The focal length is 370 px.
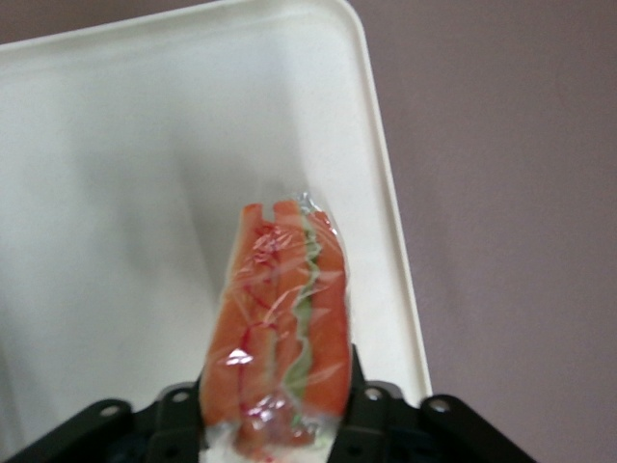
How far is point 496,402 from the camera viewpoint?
230 millimetres

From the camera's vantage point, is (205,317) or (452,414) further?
(205,317)

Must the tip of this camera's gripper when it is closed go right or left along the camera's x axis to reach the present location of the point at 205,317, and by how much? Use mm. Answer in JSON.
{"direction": "left", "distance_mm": 55}

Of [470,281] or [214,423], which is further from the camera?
[470,281]

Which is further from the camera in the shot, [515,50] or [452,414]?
[515,50]

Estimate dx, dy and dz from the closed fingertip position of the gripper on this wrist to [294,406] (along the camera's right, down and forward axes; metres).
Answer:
(0.004, -0.003, -0.048)

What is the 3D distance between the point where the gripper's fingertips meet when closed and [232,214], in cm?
9.9

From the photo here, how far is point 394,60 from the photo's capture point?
21.9 cm

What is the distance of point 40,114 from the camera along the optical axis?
0.715 feet

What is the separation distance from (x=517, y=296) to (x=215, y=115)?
0.213m

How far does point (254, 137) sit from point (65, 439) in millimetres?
170

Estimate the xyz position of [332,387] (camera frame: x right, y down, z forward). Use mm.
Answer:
(6, 46, 110)

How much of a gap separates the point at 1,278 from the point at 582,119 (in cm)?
36.4

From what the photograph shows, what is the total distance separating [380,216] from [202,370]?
0.139 metres

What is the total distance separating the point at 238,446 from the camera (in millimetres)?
108

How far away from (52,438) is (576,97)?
0.290 metres

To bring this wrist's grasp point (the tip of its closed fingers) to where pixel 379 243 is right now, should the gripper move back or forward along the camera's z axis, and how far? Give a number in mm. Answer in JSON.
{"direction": "forward", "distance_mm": 68}

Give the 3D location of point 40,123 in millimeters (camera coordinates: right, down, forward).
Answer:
(-162, -64, 218)

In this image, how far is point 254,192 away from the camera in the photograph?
8.69 inches

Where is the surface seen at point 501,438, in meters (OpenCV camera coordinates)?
(0.045, 0.049, 0.087)

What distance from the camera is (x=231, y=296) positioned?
139 millimetres

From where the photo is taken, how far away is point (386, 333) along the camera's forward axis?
0.740 ft

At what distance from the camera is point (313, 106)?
21.9 centimetres

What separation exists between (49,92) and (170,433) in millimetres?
223

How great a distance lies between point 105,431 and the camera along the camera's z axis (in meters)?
0.093
